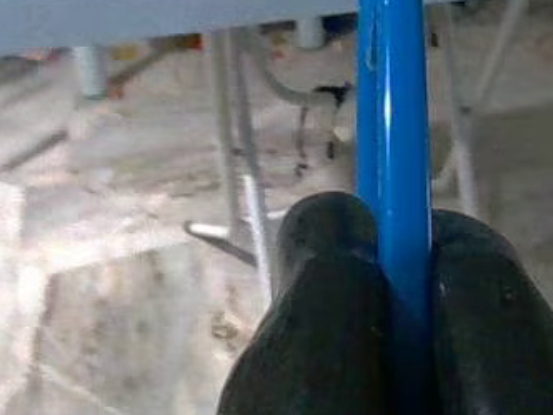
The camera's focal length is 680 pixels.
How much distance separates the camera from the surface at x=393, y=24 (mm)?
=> About 93 mm
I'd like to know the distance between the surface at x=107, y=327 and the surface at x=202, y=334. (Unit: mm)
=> About 172 mm
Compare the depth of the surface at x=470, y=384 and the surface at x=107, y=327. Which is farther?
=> The surface at x=107, y=327
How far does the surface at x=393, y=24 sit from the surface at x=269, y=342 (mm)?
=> About 50 mm
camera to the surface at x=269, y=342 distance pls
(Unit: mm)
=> About 68 mm
